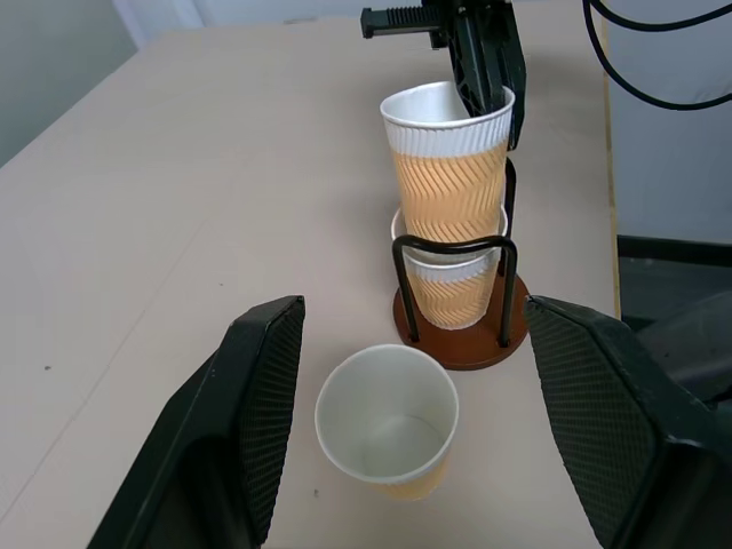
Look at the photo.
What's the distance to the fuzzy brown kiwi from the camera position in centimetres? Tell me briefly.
This image doesn't seem to have a fuzzy brown kiwi in it.
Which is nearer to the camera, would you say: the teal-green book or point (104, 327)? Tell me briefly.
This photo doesn't show any teal-green book.
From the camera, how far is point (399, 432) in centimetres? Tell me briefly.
From the viewpoint of this photo, point (399, 432) is 30.1 centimeters away.
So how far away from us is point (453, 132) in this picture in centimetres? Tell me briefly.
Point (453, 132) has a depth from the camera of 20.6 centimeters.
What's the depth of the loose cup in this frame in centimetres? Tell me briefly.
Seen from the camera, the loose cup lies at a depth of 30.8 centimeters.
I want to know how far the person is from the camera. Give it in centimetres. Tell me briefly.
I can't answer that: there isn't a person in the photo.
